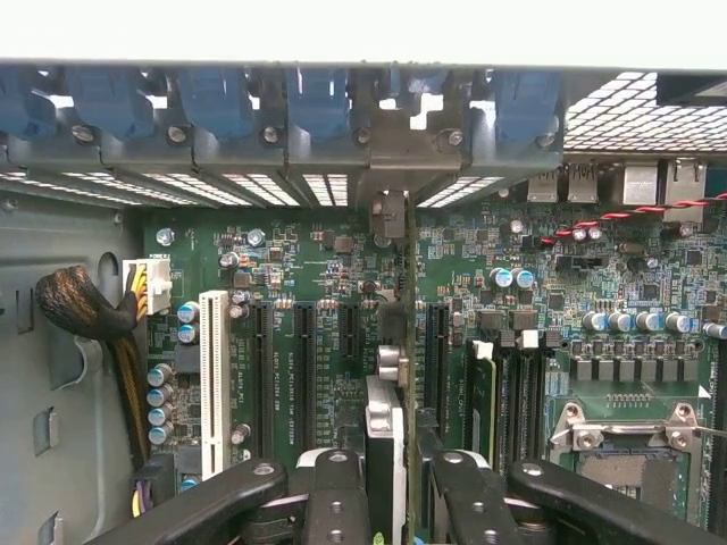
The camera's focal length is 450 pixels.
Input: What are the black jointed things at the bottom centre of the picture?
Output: gripper fingers
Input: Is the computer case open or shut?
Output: open
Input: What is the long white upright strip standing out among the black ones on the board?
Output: an expansion slot
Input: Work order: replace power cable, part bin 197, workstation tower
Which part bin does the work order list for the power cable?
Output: bin 197
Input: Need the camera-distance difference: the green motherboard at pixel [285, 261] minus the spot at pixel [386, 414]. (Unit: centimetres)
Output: The green motherboard at pixel [285, 261] is 6 centimetres farther back.
